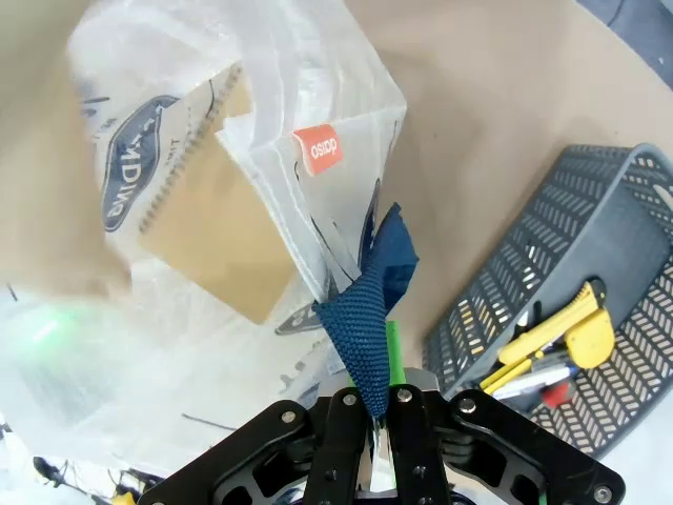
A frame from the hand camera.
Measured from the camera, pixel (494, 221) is 14.0 inches away.
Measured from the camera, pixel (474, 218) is 14.1 inches away.
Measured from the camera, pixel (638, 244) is 12.8 inches away.
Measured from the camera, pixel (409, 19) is 12.3 inches away.
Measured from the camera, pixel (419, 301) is 15.4 inches away.
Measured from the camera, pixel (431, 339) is 14.8 inches away.
